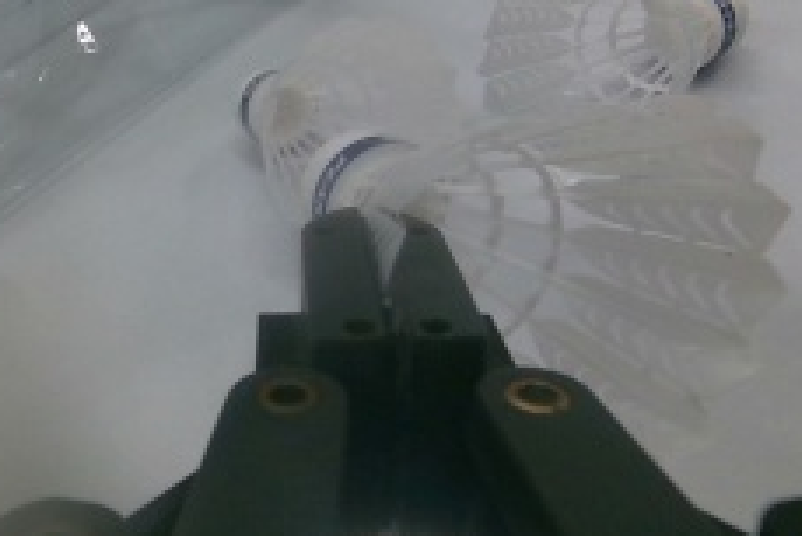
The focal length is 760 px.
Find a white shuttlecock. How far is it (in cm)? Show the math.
Pixel: (569, 19)
Edges: (489, 40), (744, 18)
Size in pixels = sqrt((744 - 489)^2 + (40 - 18)^2) = 256 px
Real size: about 7.5 cm
Distance from the camera = focal length * real size / size in pixels = 760 * 7.5 / 256 = 22.3 cm
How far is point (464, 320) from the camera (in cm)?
8.1
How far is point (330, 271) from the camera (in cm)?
9.6
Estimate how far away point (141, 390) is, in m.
0.20
